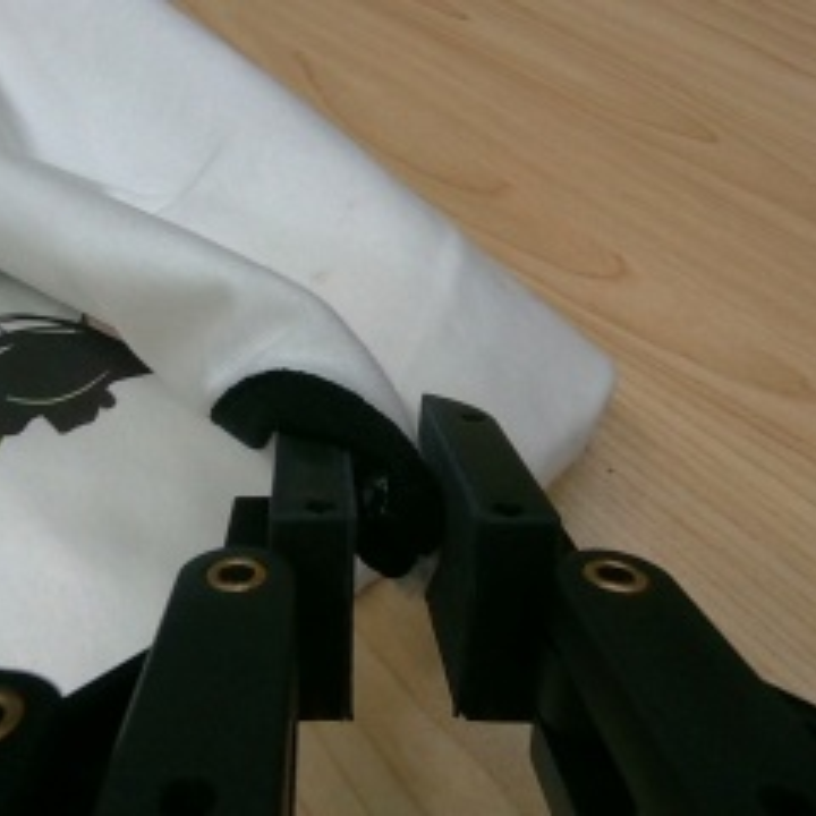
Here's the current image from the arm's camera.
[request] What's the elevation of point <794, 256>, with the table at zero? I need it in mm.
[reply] roughly 0 mm
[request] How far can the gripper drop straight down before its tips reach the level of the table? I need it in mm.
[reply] roughly 42 mm
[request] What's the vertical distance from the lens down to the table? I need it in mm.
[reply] roughly 138 mm
